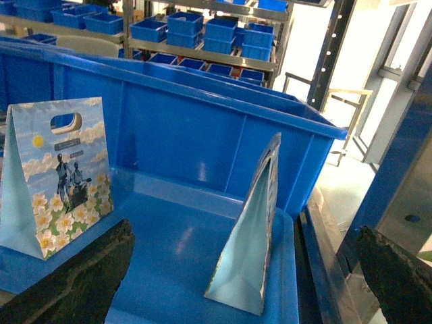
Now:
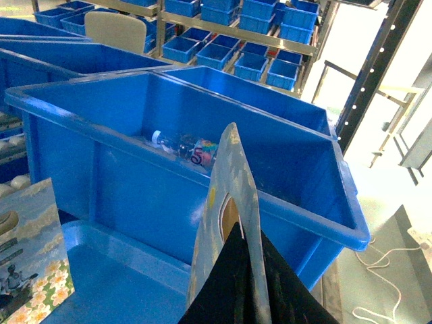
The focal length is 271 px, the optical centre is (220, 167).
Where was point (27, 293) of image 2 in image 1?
[84, 193]
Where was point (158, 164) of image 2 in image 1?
[181, 92]
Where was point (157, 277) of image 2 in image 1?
[181, 200]
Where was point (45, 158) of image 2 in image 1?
hidden
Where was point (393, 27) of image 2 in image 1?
[339, 17]
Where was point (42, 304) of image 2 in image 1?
[94, 209]
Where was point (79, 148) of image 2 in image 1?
[108, 94]
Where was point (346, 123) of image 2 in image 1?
[313, 100]
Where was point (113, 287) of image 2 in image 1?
[145, 208]
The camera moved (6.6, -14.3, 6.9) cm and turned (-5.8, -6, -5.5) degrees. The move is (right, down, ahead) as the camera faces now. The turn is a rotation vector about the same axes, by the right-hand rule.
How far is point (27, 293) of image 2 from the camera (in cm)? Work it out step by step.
In image 1: (84, 193)
Lens distortion: small
Without the rotation = (84, 193) rotated by (5.8, 6, 5.5) degrees = (118, 154)
Parallax in y = 154 - 293 = -139 px
Pixels from centre = 154 - 167 = -13 px
Depth = (focal length × move down - pixels from centre × move ahead) / parallax = (271 × (-14.3) - (-13) × 6.9) / (-139) = (-3875.3 - (-89.7)) / (-139) = -3785.6 / (-139) = 27.2 cm
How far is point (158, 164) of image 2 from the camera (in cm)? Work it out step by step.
In image 1: (181, 92)
Lens distortion: small
Without the rotation = (181, 92) rotated by (5.8, 6, 5.5) degrees = (218, 60)
Parallax in y = 60 - 164 = -104 px
Pixels from centre = 60 - 167 = -107 px
Depth = (focal length × move down - pixels from centre × move ahead) / parallax = (271 × (-14.3) - (-107) × 6.9) / (-104) = (-3875.3 - (-738.3)) / (-104) = -3137 / (-104) = 30.2 cm
